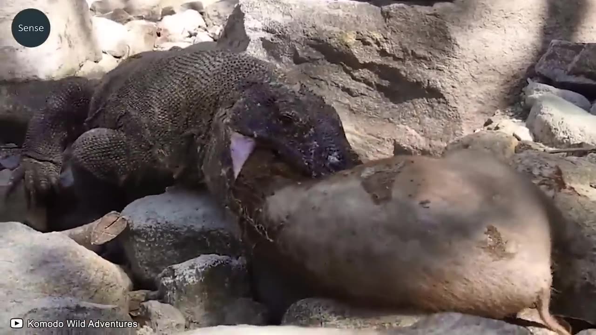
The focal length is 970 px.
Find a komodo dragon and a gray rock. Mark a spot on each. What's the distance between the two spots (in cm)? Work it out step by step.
Komodo dragon: at (179, 120), depth ≈ 222.8 cm
Gray rock: at (343, 316), depth ≈ 157.0 cm
Gap across the image ≈ 49.4 cm
Depth gap = 222.8 - 157.0 = 65.8 cm
Straight-line distance = √(gap across the image² + depth gap²) = √(49.4² + 65.8²) = 82.3 cm
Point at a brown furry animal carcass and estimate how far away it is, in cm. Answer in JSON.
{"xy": [405, 230], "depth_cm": 153.3}
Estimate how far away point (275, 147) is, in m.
1.802
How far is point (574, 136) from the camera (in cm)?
217.5
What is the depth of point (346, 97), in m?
2.702
